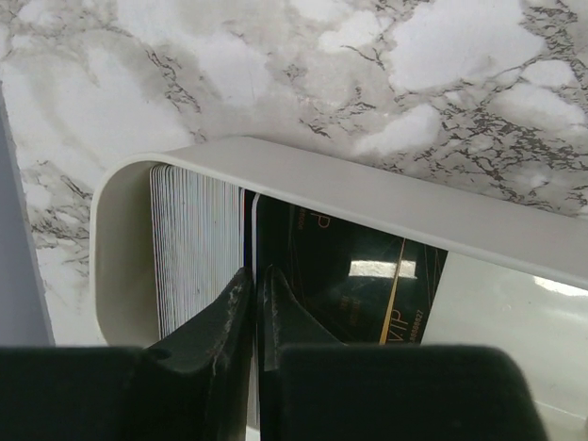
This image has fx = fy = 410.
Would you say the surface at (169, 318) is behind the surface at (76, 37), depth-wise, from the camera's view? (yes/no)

No

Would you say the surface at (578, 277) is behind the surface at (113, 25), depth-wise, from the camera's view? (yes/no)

No

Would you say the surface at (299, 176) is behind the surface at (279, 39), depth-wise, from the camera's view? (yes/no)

No

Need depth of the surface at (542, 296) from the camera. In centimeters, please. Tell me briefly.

Roughly 18.7 cm from the viewpoint.

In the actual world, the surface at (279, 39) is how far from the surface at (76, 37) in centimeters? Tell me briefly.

~12.1 cm

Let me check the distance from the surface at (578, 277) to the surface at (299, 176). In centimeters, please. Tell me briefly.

Estimated: 8.8 cm.

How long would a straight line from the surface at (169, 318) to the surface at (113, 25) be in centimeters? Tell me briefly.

About 15.7 cm.

